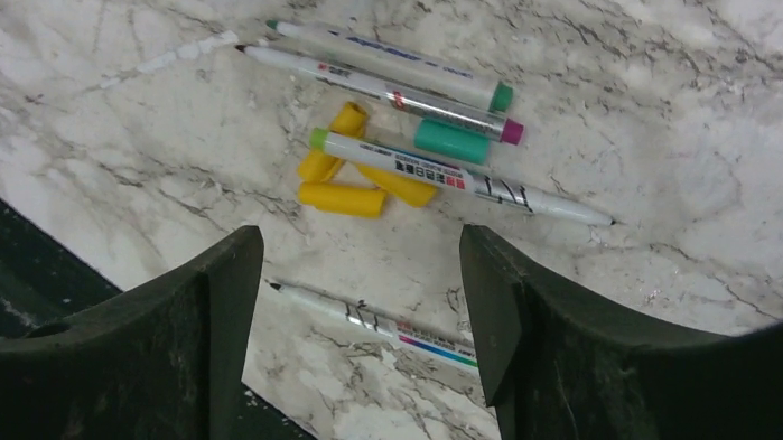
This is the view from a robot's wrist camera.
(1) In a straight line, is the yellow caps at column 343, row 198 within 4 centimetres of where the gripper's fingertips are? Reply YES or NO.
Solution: NO
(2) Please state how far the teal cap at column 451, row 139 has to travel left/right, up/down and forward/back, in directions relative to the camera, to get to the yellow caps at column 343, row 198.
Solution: Left: 4.7 centimetres, down: 2.6 centimetres, forward: 2.0 centimetres
